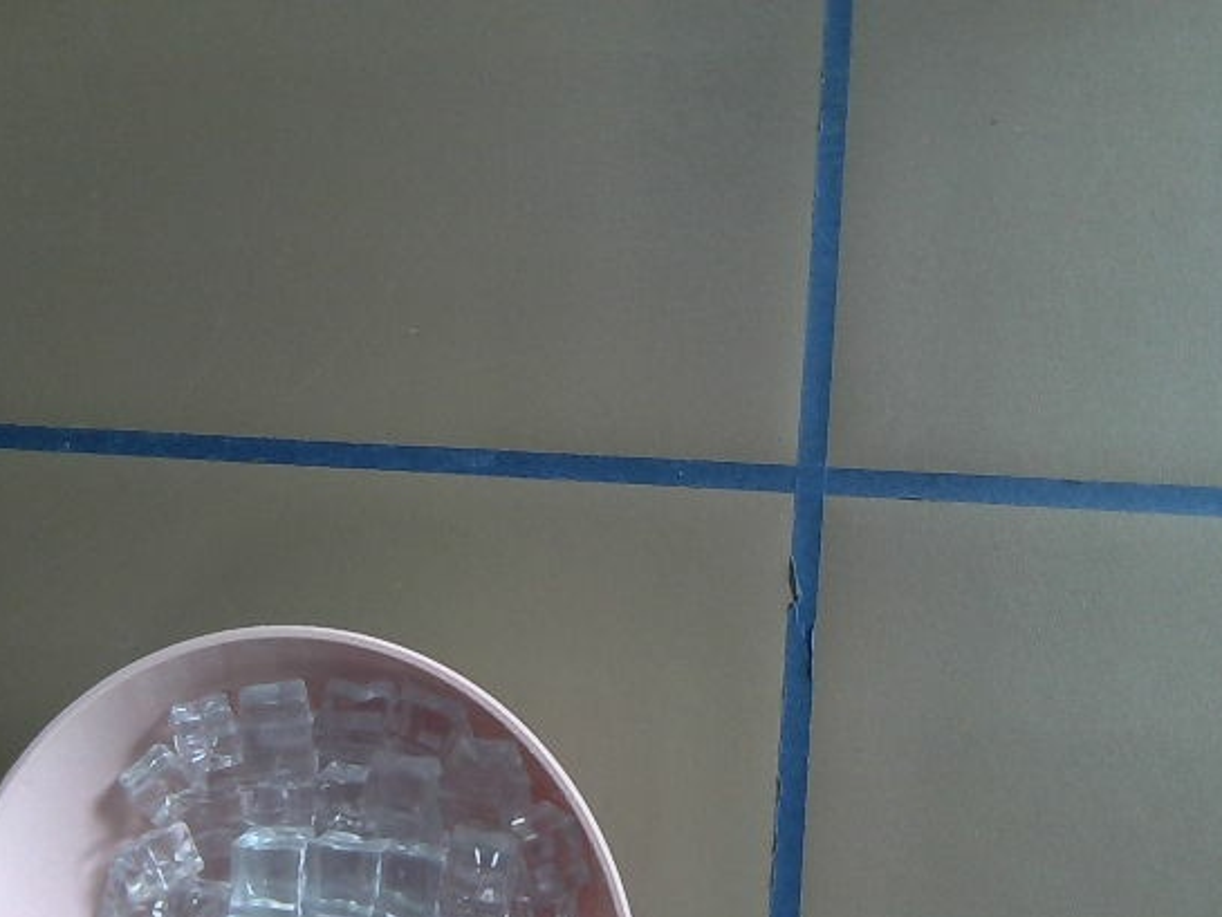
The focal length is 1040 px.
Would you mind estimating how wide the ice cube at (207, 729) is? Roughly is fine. 2cm
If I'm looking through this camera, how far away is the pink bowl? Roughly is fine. 33cm
